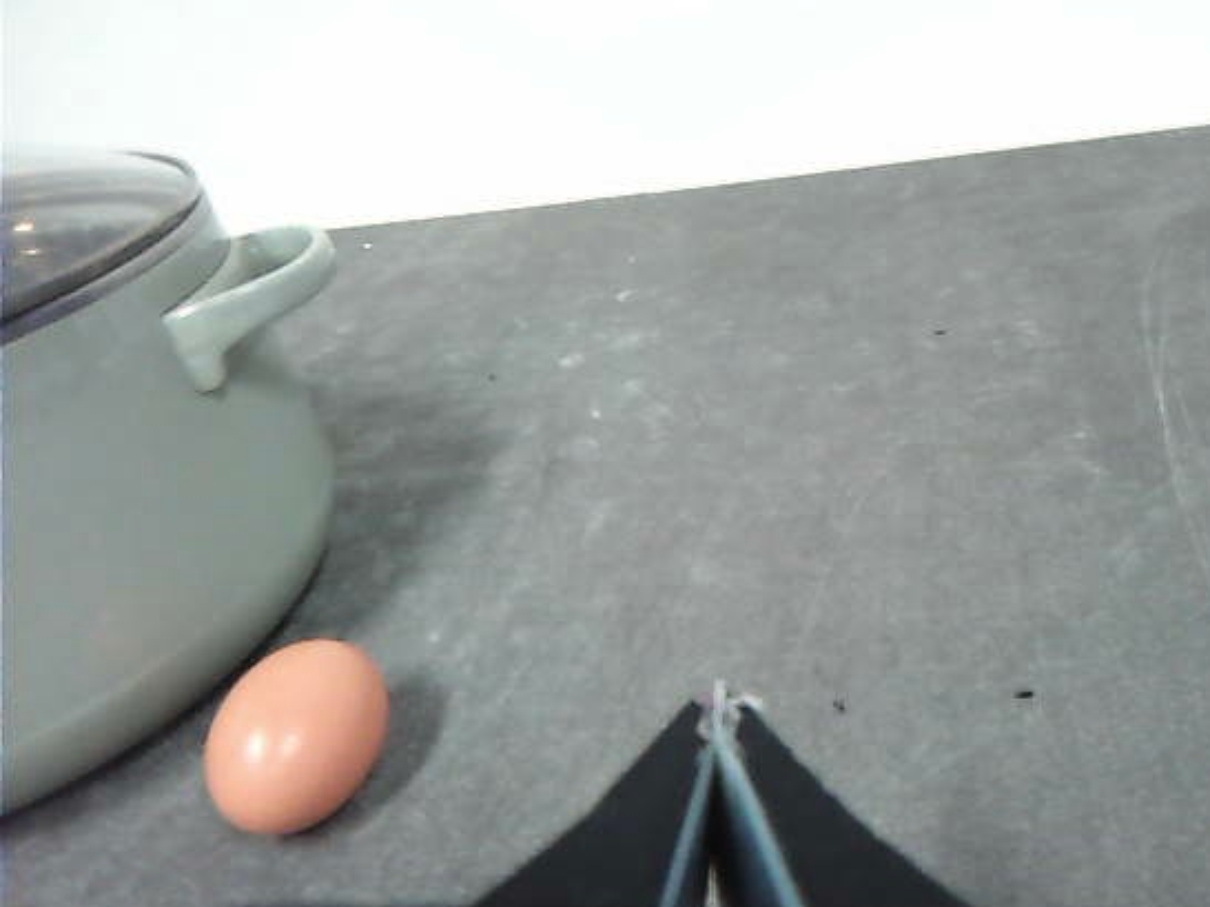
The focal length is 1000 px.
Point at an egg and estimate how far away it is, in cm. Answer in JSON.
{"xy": [298, 732], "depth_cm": 26.4}
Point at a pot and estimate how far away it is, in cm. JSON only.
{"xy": [169, 475], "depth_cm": 28.3}
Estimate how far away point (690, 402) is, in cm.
45.7
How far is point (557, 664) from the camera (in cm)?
32.2
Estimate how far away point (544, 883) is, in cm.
8.3
